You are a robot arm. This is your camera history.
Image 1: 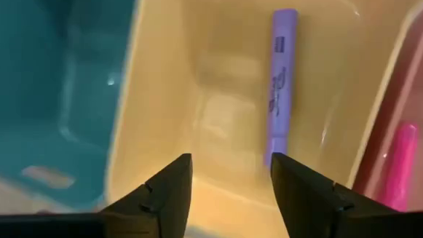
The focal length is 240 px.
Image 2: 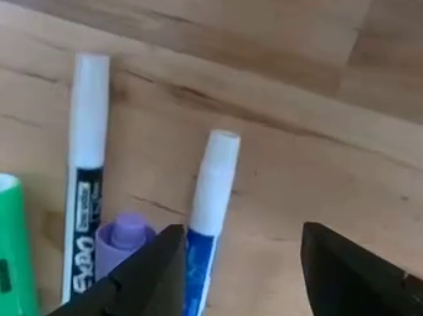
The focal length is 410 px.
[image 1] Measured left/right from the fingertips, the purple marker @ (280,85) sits 0.042 m right.
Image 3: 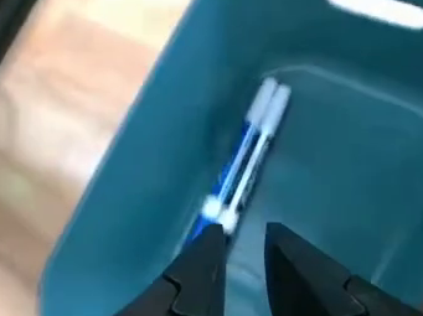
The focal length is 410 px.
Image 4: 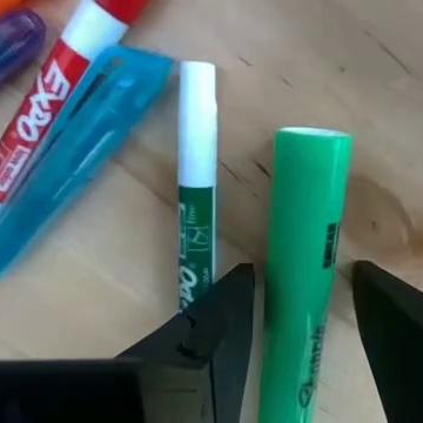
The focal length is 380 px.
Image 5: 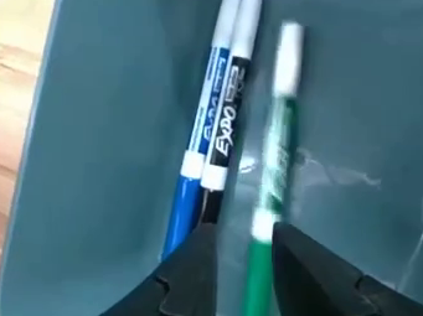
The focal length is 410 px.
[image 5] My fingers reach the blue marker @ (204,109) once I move 0.011 m left, 0.018 m up and 0.084 m forward.
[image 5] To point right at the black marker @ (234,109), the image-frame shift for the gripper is up.
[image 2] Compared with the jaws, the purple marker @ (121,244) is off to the left.
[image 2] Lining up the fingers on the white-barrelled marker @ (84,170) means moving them 0.045 m left and 0.016 m up.
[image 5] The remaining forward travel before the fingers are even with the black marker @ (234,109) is 0.081 m.
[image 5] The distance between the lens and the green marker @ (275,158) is 0.174 m.
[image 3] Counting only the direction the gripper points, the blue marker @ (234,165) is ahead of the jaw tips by 0.121 m.
